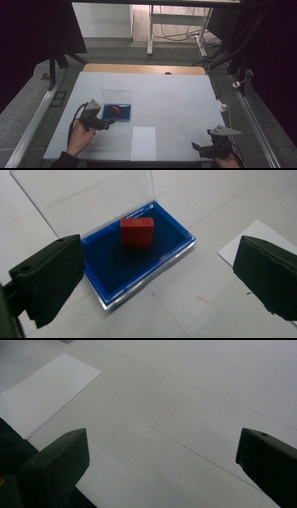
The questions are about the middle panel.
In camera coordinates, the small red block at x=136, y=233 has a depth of 160 mm.
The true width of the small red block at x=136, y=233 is 33 mm.
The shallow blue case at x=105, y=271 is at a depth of 166 mm.
